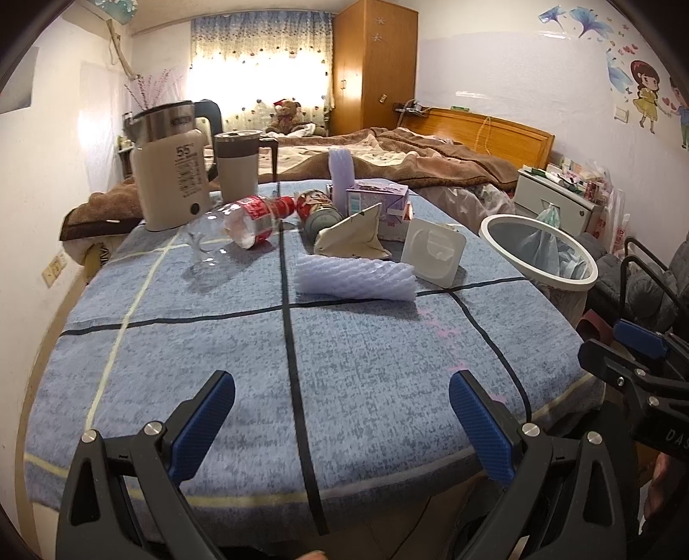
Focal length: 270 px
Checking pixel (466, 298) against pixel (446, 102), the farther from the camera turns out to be pixel (446, 102).
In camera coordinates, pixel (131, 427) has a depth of 0.123 m.
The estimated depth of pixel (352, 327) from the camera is 0.210 m.
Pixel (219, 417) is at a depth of 0.090 m.
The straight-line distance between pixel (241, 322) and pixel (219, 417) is 0.125 m.
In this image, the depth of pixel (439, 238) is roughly 0.250 m.
